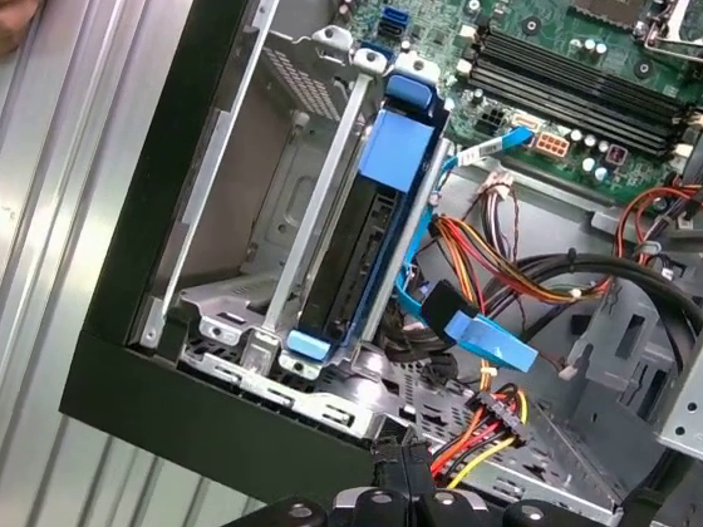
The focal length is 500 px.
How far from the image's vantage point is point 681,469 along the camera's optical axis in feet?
0.627

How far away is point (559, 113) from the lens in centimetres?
30.7

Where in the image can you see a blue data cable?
[481,334]

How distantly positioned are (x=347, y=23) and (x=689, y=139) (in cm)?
22.1

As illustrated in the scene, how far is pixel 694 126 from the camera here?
0.292 metres

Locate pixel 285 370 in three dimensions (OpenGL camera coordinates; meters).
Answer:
(-0.026, -0.043, -0.199)

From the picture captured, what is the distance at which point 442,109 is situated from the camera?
19.3 cm

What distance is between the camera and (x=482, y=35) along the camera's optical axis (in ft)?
0.993

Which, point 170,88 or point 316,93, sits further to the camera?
point 316,93

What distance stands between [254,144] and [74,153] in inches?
6.68

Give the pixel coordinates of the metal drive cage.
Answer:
[230, 158]

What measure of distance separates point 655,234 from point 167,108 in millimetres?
277

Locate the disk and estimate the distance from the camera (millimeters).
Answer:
(352, 239), 197 millimeters

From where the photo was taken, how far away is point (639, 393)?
321 mm

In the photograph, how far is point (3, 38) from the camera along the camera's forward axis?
34.7 cm

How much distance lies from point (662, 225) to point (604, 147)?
0.192 ft

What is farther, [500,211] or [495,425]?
[500,211]

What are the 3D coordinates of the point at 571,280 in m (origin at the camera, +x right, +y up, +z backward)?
(0.142, -0.011, -0.317)

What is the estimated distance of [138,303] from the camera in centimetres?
18.8

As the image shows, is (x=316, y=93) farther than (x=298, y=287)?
Yes
